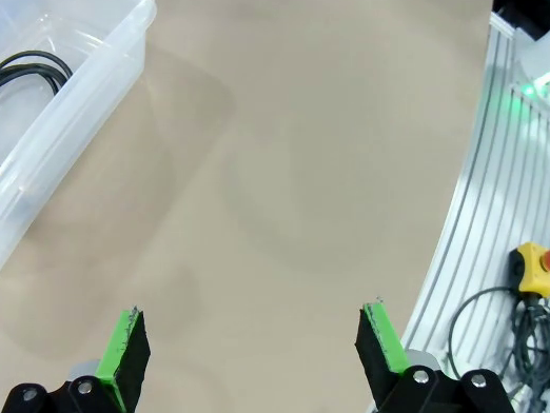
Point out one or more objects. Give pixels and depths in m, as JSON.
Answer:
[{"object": "yellow stop button", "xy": [536, 268], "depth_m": 0.515}, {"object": "bin", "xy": [107, 51], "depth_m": 0.263}]

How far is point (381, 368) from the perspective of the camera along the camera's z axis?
0.356ft

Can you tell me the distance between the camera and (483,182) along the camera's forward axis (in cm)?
61.0

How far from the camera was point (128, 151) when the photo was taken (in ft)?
1.17

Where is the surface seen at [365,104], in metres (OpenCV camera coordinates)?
(0.106, -0.118, 0.426)

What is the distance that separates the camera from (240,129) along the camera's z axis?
0.39m

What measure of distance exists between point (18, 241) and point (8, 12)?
265 mm

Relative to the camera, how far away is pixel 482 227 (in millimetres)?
585

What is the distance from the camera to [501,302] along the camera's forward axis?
0.55 m

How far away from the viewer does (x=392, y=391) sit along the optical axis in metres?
0.09

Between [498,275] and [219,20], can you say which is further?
[498,275]

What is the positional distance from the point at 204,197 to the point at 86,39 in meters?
0.24

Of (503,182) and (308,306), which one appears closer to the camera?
(308,306)

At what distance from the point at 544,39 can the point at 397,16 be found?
0.49m

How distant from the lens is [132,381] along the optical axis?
10.7cm

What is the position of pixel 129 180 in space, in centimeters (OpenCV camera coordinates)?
(-14.0, -2.5, 34.9)

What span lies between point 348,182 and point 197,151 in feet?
0.52

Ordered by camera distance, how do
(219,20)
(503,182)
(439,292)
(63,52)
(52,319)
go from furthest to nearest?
(503,182)
(439,292)
(219,20)
(63,52)
(52,319)
